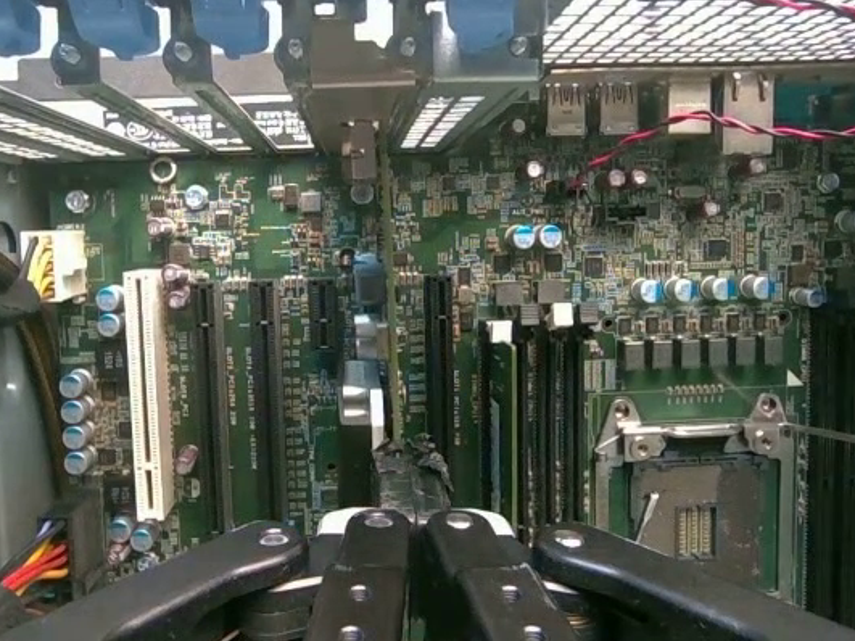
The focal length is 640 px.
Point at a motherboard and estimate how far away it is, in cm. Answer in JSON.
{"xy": [582, 330], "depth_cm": 21.9}
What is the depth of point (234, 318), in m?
0.226
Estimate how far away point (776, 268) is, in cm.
23.1
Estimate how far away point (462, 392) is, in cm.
23.0
